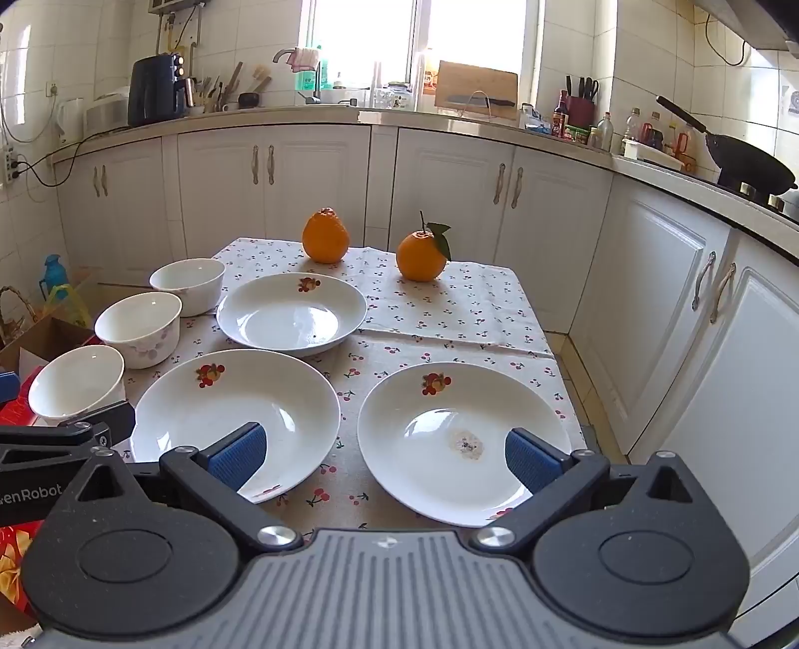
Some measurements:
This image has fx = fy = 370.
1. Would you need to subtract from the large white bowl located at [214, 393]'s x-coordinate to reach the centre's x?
No
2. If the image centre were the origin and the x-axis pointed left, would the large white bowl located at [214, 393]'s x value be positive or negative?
Positive
